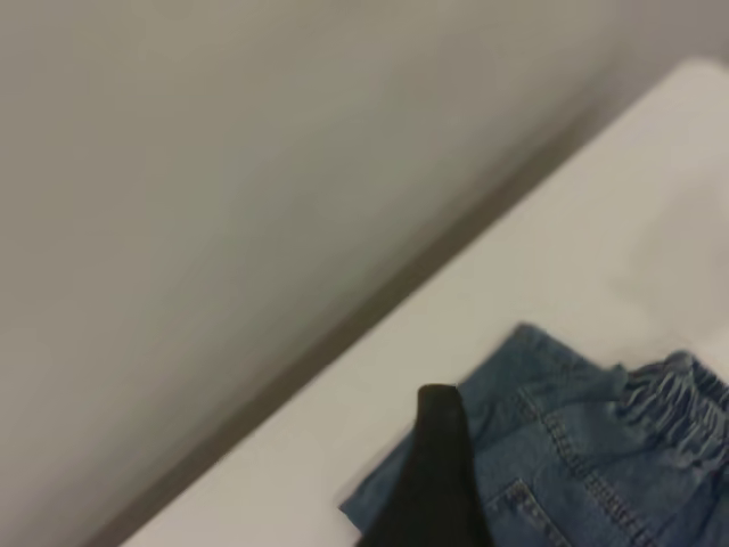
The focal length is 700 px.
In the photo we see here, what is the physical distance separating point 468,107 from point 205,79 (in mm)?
270

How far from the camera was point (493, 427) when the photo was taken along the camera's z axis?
52.1 centimetres

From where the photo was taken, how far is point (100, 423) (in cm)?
55.2

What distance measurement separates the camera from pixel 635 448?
0.481m

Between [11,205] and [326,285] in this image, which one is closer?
[11,205]

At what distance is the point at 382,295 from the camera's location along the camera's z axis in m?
0.735

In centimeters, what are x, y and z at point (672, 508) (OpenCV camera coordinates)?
(19.8, 15.0, 46.6)

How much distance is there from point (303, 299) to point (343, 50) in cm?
26.0

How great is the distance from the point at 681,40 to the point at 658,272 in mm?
286

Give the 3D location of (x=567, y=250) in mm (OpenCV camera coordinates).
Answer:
(171, -28, 611)

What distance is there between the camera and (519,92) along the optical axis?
61.1 centimetres

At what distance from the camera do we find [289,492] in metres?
0.558

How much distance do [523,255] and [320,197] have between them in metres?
0.197

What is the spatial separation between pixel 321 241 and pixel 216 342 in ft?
0.399

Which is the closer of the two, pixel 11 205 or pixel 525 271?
pixel 11 205

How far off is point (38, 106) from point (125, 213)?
3.86 inches

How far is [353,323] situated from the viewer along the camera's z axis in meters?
0.739

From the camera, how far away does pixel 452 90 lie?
0.541m

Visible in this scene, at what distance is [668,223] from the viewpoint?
60.6 centimetres

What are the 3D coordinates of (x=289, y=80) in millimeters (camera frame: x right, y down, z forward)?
(-48, -118, 410)

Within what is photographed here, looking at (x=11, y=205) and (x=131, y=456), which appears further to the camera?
(x=131, y=456)
